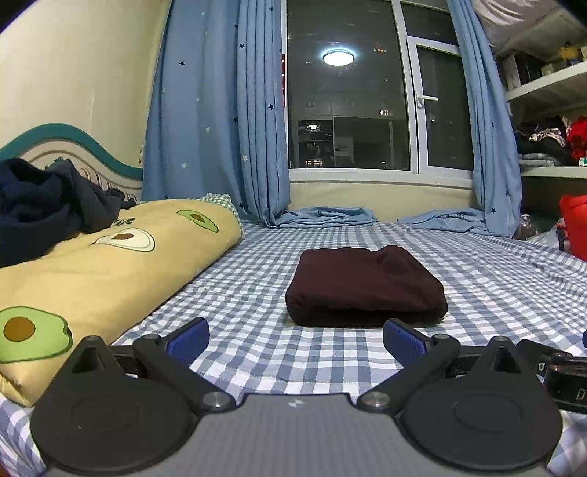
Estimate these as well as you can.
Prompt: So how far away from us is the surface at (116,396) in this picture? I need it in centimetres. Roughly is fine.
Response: 5

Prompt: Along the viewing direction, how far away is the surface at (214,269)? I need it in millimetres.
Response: 706

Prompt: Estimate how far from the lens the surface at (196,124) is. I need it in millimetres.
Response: 1401

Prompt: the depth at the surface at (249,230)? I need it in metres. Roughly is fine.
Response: 1.33

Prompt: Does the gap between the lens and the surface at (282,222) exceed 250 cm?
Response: no

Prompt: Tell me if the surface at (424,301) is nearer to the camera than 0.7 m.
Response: yes

